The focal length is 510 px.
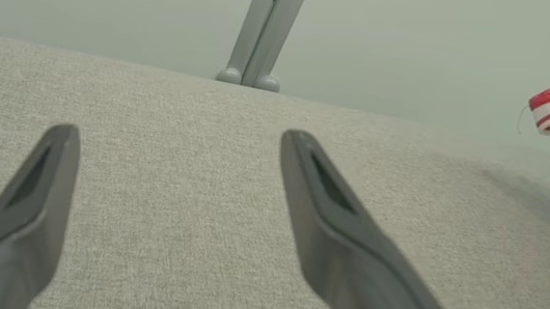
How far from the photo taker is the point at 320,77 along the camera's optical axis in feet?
2.675

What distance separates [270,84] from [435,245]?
0.485m

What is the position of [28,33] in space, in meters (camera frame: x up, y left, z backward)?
(0.168, 0.337, -0.641)

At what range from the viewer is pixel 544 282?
374 millimetres

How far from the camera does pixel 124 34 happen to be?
26.92 inches

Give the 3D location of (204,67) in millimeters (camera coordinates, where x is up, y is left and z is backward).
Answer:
(131, 103, -750)

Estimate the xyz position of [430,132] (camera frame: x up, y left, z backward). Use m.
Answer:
(0.024, -0.149, -0.540)

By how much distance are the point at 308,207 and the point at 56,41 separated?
67.1 centimetres

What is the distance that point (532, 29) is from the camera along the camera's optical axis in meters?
0.860

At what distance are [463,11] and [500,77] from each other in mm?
153

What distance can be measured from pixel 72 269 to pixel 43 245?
0.530ft

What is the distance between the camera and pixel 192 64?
742 mm

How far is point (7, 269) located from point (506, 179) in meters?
0.491

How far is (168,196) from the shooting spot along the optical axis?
285 millimetres

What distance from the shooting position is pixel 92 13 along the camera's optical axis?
0.652 metres

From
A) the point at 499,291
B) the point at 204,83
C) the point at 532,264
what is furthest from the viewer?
the point at 204,83

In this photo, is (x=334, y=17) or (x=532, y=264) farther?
(x=334, y=17)

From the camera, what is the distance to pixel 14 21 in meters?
0.625

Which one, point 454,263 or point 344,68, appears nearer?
point 454,263

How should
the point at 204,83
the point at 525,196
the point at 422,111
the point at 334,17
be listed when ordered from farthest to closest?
the point at 422,111 → the point at 334,17 → the point at 525,196 → the point at 204,83

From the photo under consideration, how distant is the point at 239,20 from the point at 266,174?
0.432 meters

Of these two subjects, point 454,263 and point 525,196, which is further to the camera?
point 525,196

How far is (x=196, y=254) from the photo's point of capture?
10.26 inches
